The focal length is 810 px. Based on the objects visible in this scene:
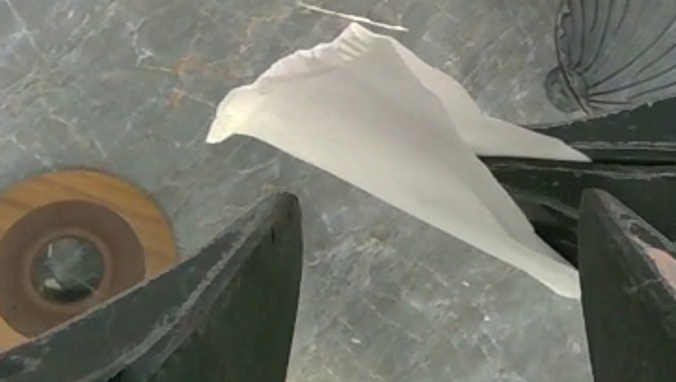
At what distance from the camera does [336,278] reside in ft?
1.511

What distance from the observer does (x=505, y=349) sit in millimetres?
479

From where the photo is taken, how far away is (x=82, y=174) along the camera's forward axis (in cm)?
42.6

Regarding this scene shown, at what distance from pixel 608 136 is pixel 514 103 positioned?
1.134 ft

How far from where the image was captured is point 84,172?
0.426m

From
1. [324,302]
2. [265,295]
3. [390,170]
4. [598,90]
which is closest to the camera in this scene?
[265,295]

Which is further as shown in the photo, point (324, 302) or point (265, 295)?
point (324, 302)

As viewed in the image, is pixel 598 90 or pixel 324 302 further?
pixel 598 90

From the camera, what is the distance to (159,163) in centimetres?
44.7

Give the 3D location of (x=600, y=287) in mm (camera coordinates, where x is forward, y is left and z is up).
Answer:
(121, -40, -15)

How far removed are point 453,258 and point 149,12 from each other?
223mm

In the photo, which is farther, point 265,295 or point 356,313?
point 356,313

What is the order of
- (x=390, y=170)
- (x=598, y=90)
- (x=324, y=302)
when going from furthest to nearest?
(x=598, y=90) → (x=324, y=302) → (x=390, y=170)

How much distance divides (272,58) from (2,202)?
15.6 centimetres

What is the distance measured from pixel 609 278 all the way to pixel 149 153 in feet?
1.187

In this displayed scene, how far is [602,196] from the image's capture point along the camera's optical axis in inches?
5.27

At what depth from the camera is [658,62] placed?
1.532 feet

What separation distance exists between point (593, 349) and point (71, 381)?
8.6cm

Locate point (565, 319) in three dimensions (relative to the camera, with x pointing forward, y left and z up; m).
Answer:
(0.490, -0.140, -0.079)

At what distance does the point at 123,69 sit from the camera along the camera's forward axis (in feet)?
1.476

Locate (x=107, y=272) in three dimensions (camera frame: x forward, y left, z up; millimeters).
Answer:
(419, 111, -39)

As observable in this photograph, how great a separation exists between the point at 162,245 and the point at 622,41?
0.960 ft

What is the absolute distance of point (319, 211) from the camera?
18.28 inches
